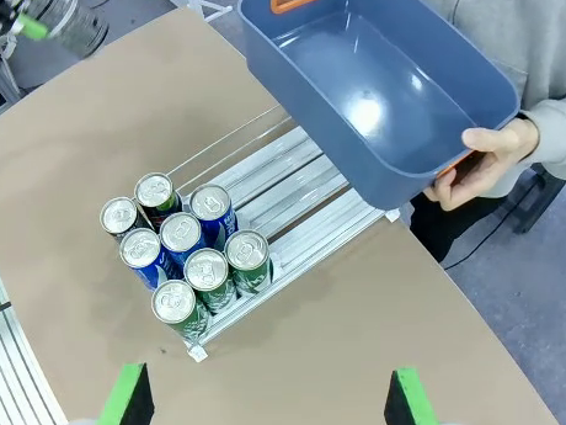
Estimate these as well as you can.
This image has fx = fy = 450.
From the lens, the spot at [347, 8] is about 56 cm away.
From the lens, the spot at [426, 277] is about 64 cm away.
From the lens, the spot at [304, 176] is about 71 cm away.
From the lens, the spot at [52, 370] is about 58 cm away.
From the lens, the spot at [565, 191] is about 172 cm away.
